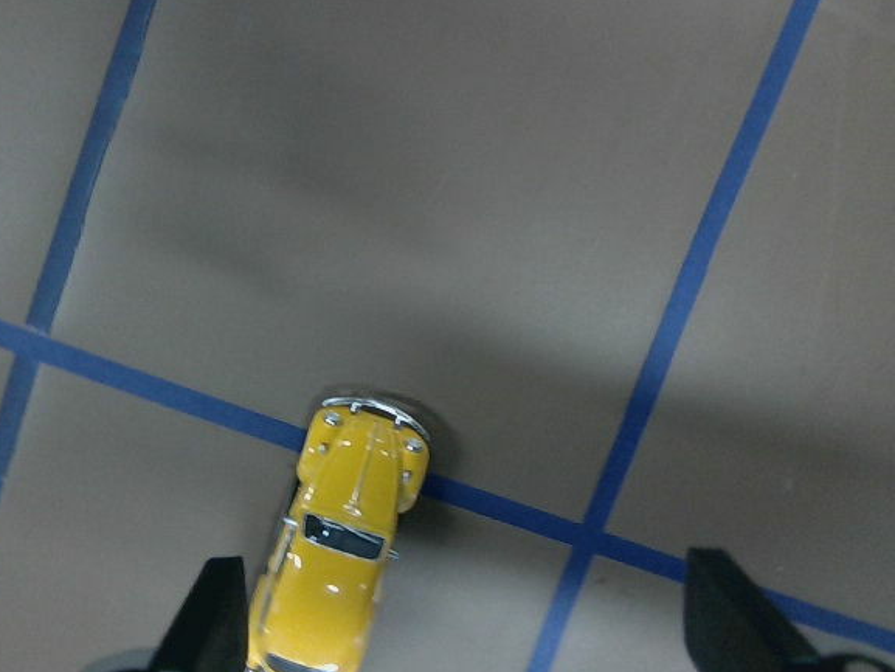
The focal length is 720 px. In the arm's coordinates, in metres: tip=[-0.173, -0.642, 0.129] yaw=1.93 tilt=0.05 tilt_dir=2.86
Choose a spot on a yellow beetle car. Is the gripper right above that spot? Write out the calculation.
Yellow beetle car: at (365, 452)
Going straight down, the gripper lands at: (426, 439)
Offset right in the image ~ -0.024 m
Offset up in the image ~ -0.001 m
Image right, in the arm's axes = (cos(yaw), sin(yaw)) = (cos(1.93), sin(1.93)) = (-0.352, 0.936)
Image up, in the arm's axes = (-sin(yaw), cos(yaw)) = (-0.936, -0.352)
Move = offset right * image right + offset up * image up = -0.024 * (-0.352, 0.936) + (-0.001) * (-0.936, -0.352) = (0.009, -0.022) m
New position = tip + move = (-0.173, -0.642) + (0.009, -0.022) = (-0.164, -0.664) m
Distance to move = sqrt(0.009**2 + (-0.022)**2) = 0.024 m
Lined up (within 0.02 m)? 0.024 >= 0.02, so no
